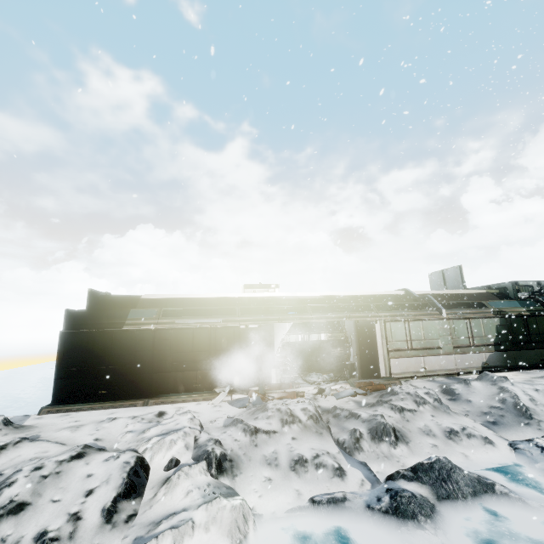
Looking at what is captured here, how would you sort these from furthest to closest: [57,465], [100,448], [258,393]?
[258,393] → [100,448] → [57,465]

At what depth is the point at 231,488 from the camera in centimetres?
600

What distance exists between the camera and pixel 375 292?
56.3 ft

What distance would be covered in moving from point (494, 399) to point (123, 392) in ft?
46.5

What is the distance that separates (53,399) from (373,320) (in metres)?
14.1

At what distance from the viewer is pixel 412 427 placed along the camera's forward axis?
8.29 metres

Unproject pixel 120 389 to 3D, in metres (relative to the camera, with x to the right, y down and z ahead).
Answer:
(-6.09, 4.72, 10.91)

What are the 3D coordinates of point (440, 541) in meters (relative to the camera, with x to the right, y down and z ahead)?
(2.94, 4.69, 4.74)

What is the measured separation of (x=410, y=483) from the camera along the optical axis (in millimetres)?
6078

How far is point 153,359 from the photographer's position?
37.2 feet

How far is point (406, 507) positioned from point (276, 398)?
5.76 meters

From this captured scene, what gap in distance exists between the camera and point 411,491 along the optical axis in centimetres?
567

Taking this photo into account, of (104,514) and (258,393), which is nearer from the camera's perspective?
(104,514)

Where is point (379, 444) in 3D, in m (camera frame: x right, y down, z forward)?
(2.97, 4.76, 7.52)

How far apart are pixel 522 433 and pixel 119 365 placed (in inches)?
561

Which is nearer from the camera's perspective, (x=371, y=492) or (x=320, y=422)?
(x=371, y=492)

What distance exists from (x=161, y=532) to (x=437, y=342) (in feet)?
45.2

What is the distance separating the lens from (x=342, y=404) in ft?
33.6

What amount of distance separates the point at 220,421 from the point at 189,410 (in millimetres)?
1405

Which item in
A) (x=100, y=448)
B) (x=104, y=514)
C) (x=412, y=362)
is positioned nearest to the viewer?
(x=104, y=514)

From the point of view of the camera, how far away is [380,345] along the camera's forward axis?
13367 mm

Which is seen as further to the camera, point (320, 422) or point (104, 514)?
point (320, 422)

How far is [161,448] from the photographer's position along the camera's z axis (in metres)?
6.61
